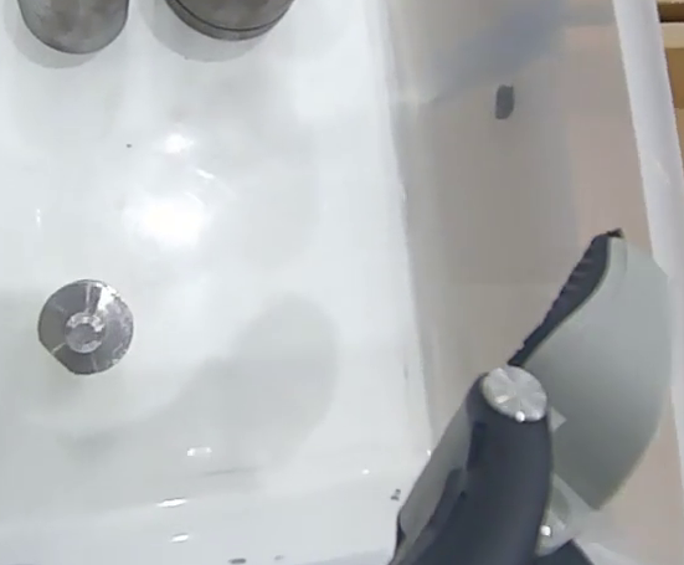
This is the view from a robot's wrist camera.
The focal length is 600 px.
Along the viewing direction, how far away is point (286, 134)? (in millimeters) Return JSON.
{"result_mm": 218}
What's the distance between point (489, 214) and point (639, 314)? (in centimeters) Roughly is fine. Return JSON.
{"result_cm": 11}
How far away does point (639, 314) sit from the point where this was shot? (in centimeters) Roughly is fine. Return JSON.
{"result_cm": 10}
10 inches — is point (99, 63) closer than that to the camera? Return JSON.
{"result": true}
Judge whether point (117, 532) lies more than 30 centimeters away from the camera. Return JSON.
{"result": false}
